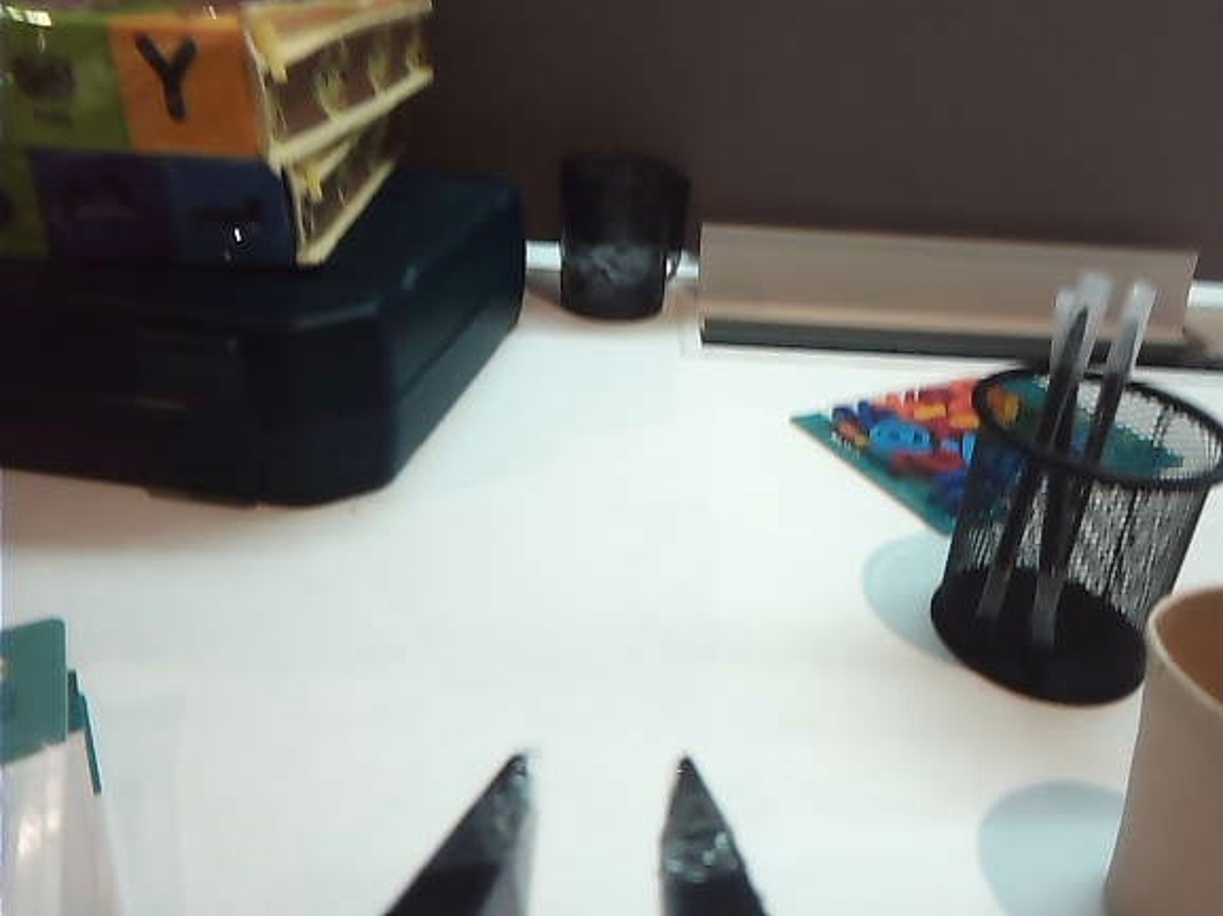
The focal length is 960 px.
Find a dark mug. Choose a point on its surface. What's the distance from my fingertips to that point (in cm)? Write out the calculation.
Where the fingertips would meet: pixel (601, 795), depth ≈ 9.5 cm
Dark mug: pixel (623, 202), depth ≈ 62.7 cm
Forward = object depth − fingertip depth = 62.7 − 9.5 = 53.2 cm
Right of the fingertips ≈ -3.8 cm
Down from the fingertips ≈ -17.4 cm
Distance = √(forward² + right² + down²) = √(53.2² + (-3.8)² + (-17.4)²) = 56.1 cm
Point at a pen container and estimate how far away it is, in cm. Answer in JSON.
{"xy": [1107, 523], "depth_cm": 32.0}
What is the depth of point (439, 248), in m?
0.485
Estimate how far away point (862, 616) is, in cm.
39.0
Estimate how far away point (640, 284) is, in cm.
65.5
